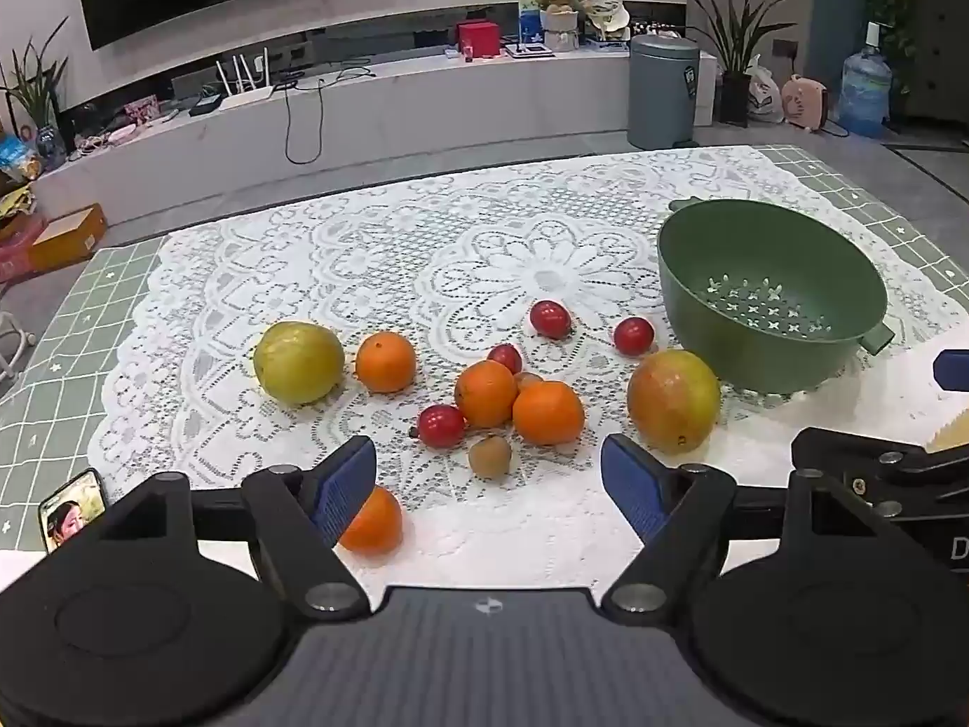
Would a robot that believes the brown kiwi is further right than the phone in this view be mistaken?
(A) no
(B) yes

(A)

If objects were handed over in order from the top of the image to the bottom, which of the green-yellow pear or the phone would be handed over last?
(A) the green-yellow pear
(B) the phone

(B)

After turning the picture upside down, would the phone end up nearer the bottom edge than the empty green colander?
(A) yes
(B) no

(B)

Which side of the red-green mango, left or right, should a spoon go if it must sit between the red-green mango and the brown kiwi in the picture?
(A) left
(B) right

(A)

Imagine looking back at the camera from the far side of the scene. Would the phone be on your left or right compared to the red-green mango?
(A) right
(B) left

(A)

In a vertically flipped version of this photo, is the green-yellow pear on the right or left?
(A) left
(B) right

(A)

